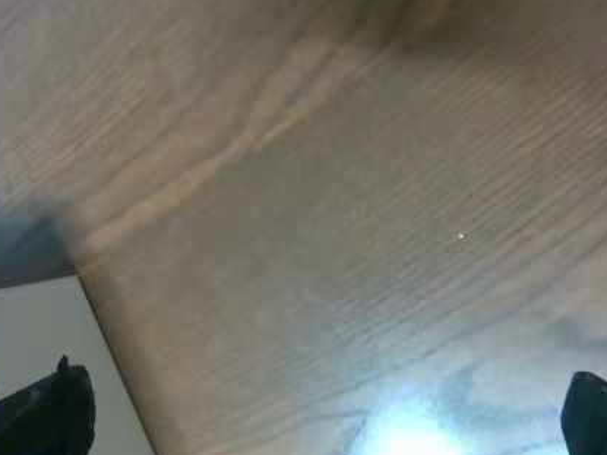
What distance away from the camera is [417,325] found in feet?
0.919

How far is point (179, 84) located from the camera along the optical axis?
326mm

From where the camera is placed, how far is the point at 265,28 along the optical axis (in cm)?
30.4

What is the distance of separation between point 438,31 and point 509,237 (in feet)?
0.409

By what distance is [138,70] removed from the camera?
0.336 m

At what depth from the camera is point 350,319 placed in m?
0.293

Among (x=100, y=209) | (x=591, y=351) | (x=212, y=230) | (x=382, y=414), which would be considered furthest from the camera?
(x=100, y=209)

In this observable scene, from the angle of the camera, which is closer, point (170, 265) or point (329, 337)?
point (329, 337)

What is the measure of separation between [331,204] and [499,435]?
0.168 m

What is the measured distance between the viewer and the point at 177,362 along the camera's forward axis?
0.335 metres

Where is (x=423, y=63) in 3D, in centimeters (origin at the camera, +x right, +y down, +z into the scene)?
(7.0, -9.5, 27.3)

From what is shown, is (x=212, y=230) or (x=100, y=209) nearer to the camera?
(x=212, y=230)

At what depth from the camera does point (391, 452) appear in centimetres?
28.8

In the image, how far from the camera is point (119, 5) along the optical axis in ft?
1.113

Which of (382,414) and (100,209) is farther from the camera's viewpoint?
(100,209)

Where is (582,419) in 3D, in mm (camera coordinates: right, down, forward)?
(52, 36, 85)

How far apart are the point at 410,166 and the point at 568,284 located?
4.31 inches

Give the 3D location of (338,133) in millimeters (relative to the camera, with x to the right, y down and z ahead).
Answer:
(22, -57, 291)

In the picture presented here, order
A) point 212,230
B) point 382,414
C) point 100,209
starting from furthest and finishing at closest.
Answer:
point 100,209
point 212,230
point 382,414

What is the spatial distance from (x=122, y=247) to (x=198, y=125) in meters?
0.105

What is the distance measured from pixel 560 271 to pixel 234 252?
198 mm

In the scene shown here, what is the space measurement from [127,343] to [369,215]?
19.9 centimetres

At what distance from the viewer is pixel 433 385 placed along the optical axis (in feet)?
0.913
